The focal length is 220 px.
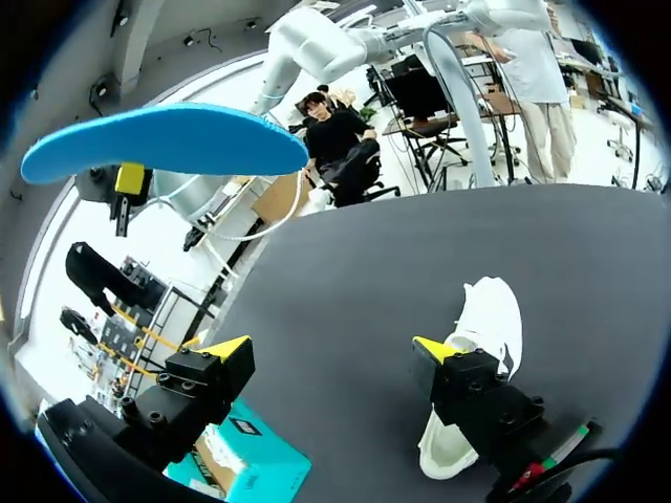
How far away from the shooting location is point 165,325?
7.373 feet

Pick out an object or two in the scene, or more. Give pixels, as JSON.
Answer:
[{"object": "sneaker", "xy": [481, 340]}]

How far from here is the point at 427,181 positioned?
1.274 meters

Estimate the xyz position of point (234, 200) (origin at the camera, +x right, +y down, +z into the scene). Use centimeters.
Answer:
(-118.7, -67.4, 241.2)

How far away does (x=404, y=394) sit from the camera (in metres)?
0.287

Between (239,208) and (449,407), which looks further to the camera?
(239,208)

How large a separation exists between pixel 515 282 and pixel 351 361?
0.330 metres

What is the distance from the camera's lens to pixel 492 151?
1.524m

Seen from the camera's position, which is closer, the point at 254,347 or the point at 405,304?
the point at 405,304

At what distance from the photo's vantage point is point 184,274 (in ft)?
8.122

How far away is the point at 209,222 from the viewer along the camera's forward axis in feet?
7.996

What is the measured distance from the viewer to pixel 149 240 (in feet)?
6.875

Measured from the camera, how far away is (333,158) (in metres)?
1.703

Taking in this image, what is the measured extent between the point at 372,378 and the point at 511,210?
1.473 feet

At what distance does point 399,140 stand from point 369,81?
419.7cm

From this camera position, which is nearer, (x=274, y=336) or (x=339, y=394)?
(x=339, y=394)

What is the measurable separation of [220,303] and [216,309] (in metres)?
0.195

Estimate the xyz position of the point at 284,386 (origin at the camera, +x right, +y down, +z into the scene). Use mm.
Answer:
(-107, 284, 419)
